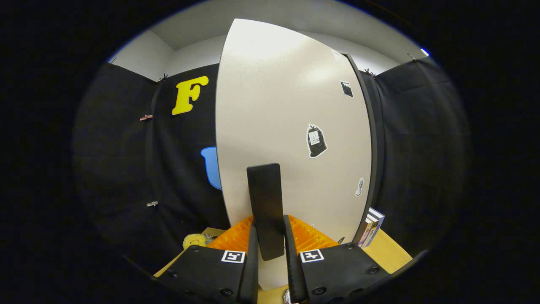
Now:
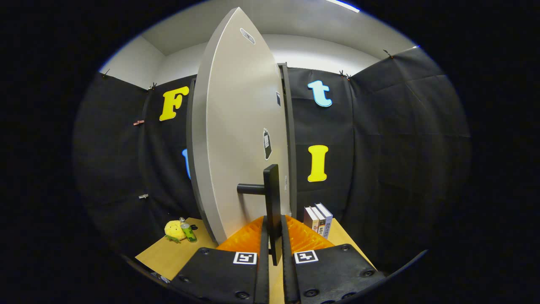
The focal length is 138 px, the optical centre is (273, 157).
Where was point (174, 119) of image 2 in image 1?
[190, 112]
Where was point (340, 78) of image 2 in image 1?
[366, 76]
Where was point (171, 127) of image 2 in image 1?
[186, 122]
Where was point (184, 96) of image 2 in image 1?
[202, 86]
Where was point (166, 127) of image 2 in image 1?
[180, 122]
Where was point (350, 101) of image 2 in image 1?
[378, 99]
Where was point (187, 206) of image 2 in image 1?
[207, 216]
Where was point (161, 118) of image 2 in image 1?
[174, 112]
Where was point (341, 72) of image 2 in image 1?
[366, 71]
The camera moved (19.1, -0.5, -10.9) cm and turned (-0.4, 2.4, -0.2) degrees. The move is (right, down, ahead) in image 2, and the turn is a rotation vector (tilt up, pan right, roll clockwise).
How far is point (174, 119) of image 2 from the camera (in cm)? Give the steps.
Same point in image 1: (190, 112)
Lens distortion: too large to triangulate
Depth ≈ 81.3 cm
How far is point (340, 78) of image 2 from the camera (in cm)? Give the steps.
Same point in image 1: (366, 76)
Lens distortion: too large to triangulate
Depth ≈ 92.1 cm
